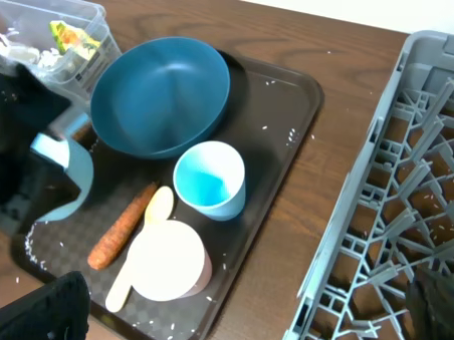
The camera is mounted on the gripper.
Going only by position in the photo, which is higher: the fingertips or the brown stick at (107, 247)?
the brown stick at (107, 247)
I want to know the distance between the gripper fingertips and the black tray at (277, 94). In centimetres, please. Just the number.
41.3
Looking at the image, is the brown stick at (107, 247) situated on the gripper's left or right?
left
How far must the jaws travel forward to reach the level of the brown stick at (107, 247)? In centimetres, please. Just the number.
24.7
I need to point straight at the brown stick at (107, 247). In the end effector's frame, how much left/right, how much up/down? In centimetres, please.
left 16.2, then down 16.4
